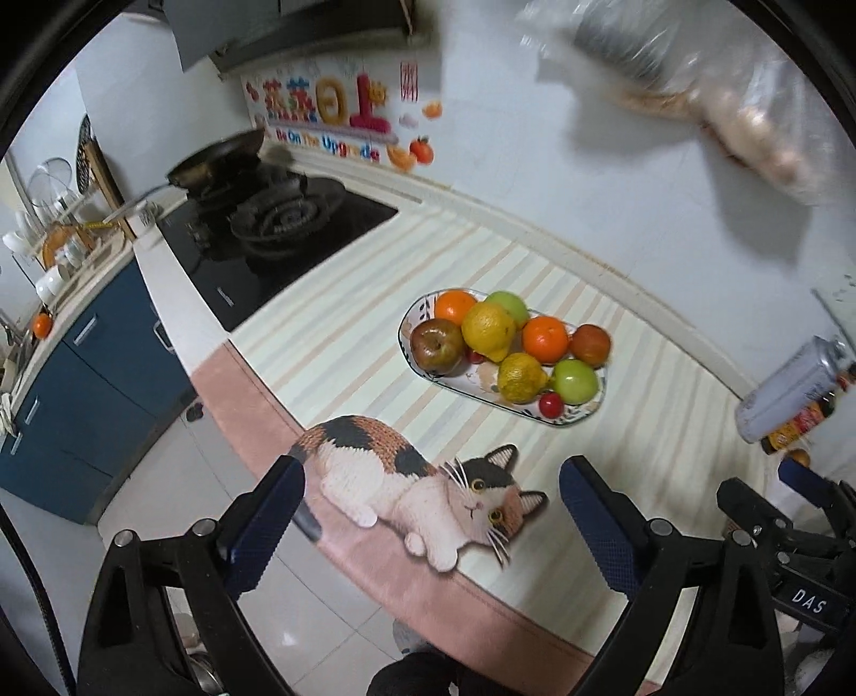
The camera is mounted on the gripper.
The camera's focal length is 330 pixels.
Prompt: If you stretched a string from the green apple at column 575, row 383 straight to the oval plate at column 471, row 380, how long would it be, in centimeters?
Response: 12.7 cm

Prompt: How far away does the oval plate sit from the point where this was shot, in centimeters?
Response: 40.3 cm

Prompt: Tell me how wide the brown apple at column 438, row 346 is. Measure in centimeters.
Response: 5.9 cm

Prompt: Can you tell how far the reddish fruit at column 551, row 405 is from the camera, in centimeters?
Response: 35.0 cm

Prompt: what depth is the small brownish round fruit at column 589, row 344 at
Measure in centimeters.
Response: 36.0 cm

